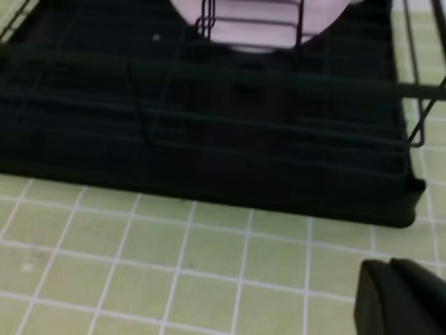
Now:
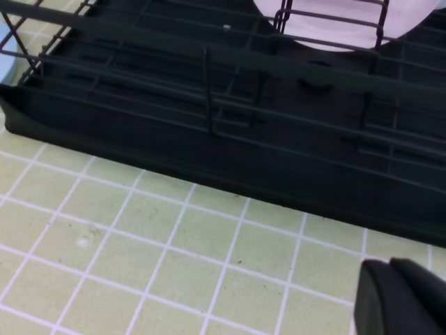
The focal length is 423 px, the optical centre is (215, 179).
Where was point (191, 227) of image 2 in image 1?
[140, 237]
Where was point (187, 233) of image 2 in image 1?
[135, 244]
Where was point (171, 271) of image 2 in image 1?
[122, 285]
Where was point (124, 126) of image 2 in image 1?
[60, 145]
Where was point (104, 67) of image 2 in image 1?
[35, 88]
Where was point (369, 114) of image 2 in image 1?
[300, 109]
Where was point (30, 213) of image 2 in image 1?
out of view
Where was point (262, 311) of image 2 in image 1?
[217, 310]
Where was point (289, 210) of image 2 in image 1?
[235, 209]
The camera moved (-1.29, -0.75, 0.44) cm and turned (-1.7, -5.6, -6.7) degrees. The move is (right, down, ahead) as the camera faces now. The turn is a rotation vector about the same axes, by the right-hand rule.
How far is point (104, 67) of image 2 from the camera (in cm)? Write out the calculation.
Same point in image 1: (35, 88)
Lens distortion: small
Without the rotation = (35, 88) rotated by (1.7, 5.6, 6.7) degrees = (93, 61)
Shift in x = 93 - 104 = -11 px
Pixels from centre = 93 - 215 = -122 px
Depth = (focal length * move right - pixels from centre * move ahead) / shift = (423 * (-1.29) - (-122) * 0.44) / (-11) = (-545.67 - (-53.68)) / (-11) = -491.99 / (-11) = 44.7 cm
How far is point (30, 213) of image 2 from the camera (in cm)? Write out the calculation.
Same point in image 1: out of view, so can't triangulate
Depth by eye ≈ 35.6 cm
